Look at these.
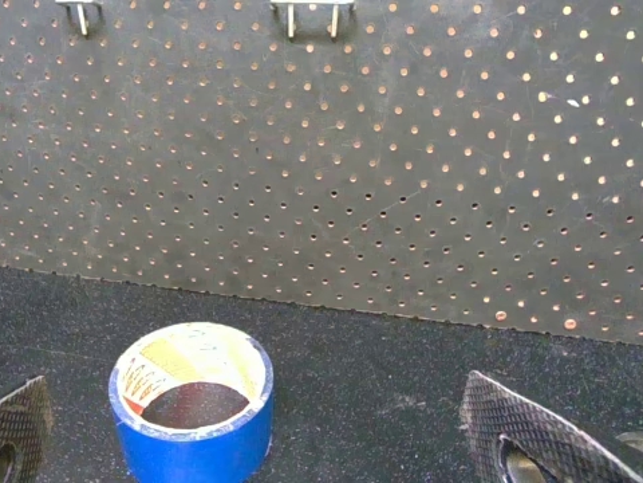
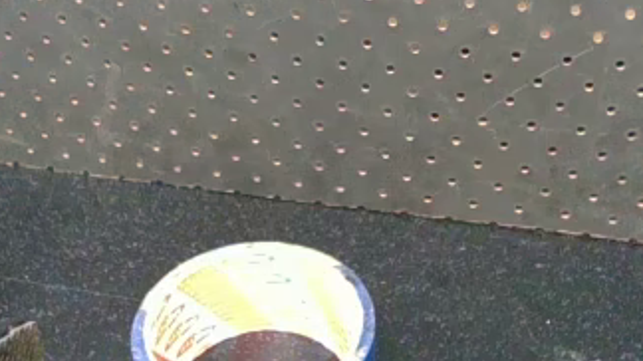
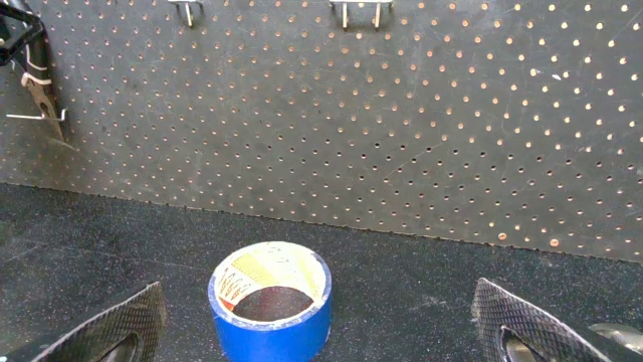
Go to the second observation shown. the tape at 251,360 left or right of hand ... left
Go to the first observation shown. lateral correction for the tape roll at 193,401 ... left
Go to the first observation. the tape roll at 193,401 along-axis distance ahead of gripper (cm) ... 13.6
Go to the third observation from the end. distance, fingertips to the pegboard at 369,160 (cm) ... 25.6
